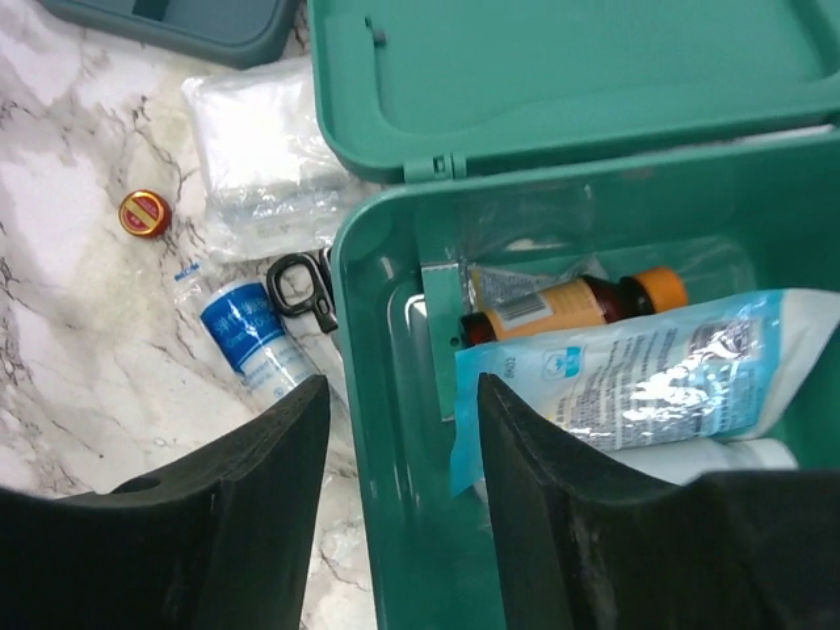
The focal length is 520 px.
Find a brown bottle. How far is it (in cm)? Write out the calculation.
Pixel: (582, 302)
Edge pixels: (460, 321), (683, 285)
Size in the image = sqrt((683 - 460)^2 + (321 - 285)^2) = 226 px
True size ≈ 10.1 cm
Depth = focal length * true size / size in the image = 520 * 10.1 / 226 = 23.2 cm
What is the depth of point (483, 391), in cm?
13.0
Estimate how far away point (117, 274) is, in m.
0.282
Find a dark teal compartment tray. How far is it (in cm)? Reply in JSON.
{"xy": [234, 33], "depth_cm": 29.2}
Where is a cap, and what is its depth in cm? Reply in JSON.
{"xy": [663, 285], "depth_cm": 22.9}
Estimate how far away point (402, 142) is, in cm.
17.7
